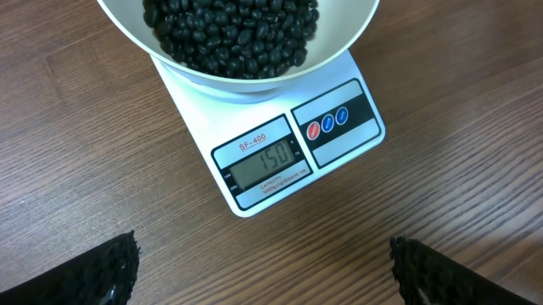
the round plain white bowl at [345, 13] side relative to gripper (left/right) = Right
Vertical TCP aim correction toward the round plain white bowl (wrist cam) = Up
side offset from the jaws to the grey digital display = 2 mm to the right
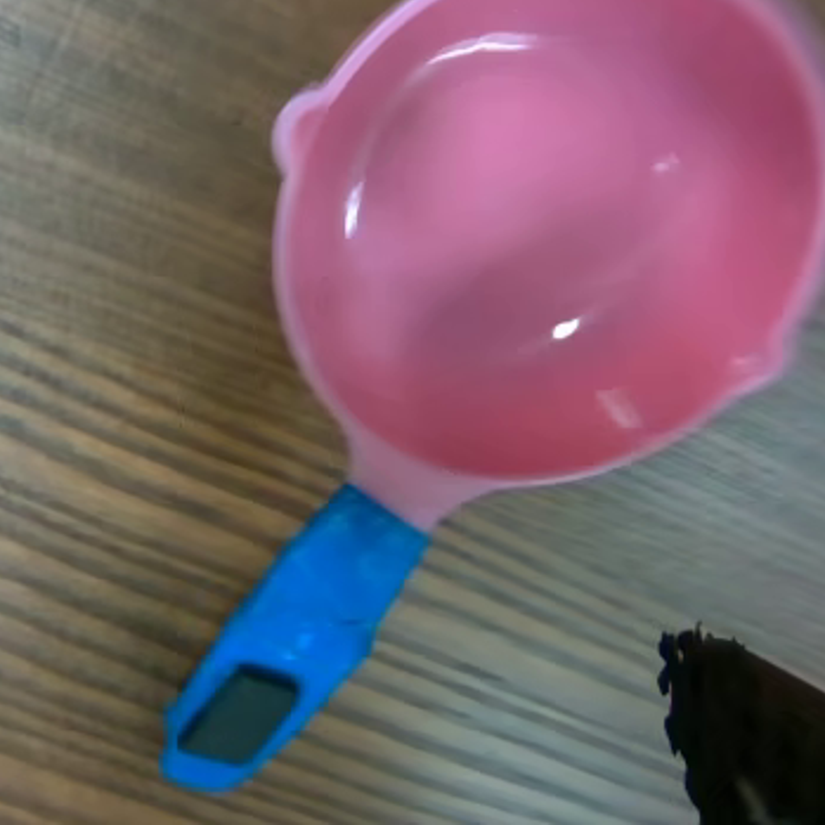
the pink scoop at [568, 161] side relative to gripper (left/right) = Right
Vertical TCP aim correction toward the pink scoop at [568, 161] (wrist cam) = Up
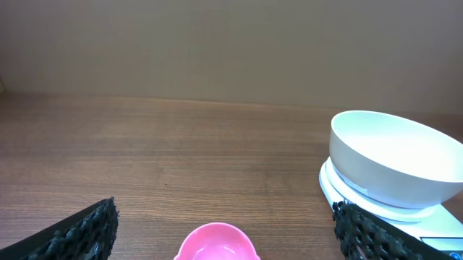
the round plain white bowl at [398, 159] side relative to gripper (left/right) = Right
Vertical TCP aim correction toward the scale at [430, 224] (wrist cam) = Down
